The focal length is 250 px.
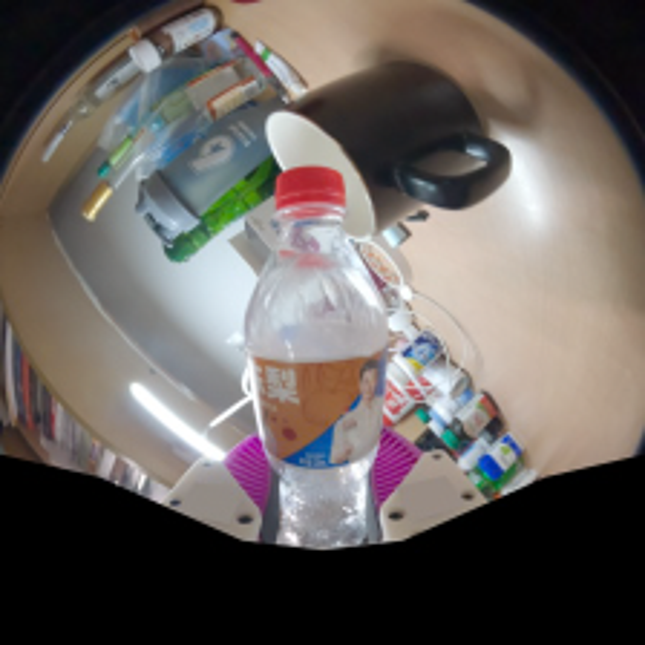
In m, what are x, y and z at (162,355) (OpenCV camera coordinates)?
(-0.407, 0.087, 0.536)

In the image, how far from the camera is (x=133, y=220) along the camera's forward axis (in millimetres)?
412

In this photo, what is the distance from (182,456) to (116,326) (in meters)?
0.331

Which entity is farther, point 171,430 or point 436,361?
point 436,361

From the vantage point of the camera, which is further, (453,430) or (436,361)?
(436,361)

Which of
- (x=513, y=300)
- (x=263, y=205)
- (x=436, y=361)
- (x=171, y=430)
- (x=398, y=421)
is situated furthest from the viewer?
(x=398, y=421)

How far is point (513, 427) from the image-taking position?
1.049 ft

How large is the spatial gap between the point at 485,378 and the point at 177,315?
25.28 inches

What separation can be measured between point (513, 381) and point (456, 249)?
0.200 m

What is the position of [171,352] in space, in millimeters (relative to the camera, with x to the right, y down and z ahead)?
(-382, 79, 542)

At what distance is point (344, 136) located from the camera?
83mm

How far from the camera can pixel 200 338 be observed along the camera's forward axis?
55.9cm

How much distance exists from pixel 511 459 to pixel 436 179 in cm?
51.0

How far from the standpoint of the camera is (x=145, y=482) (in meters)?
0.280

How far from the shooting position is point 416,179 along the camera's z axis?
87mm

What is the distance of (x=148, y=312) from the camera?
49.3 cm

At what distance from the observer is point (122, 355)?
0.367 metres

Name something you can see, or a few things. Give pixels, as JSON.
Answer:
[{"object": "handle", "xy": [436, 188]}]
